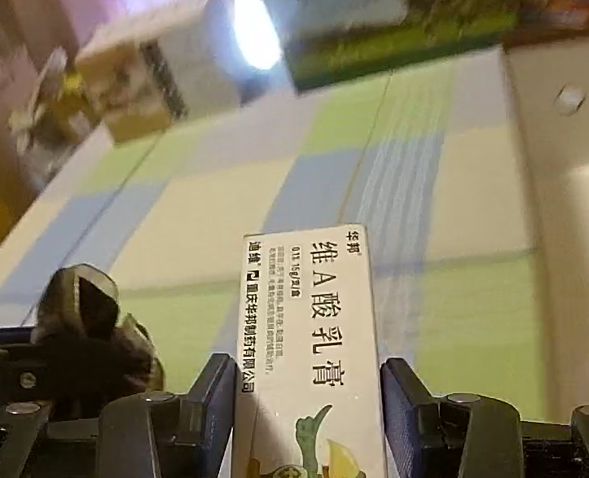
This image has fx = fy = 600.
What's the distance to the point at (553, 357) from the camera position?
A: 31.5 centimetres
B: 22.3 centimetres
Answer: A
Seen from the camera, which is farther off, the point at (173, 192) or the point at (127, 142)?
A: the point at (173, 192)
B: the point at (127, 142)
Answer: B
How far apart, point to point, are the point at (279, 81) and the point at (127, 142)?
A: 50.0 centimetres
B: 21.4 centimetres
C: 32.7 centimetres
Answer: B
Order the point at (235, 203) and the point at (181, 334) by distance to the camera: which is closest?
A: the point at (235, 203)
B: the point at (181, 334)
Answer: B
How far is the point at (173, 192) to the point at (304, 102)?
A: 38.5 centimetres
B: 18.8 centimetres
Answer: B
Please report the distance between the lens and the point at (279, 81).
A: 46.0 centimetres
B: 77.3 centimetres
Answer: B
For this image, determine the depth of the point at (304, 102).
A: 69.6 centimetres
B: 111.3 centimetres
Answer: A
